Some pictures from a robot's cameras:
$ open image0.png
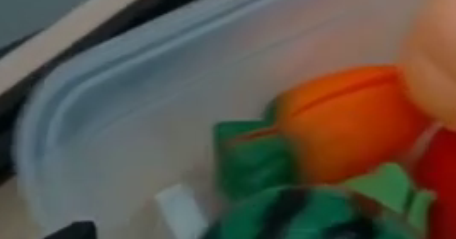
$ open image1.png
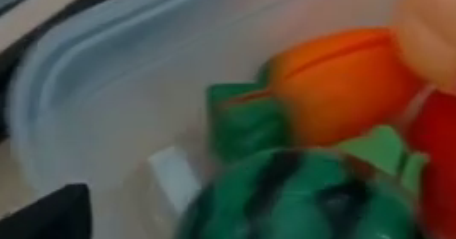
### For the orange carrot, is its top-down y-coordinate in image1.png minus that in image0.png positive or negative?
Negative

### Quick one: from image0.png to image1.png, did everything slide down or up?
Up

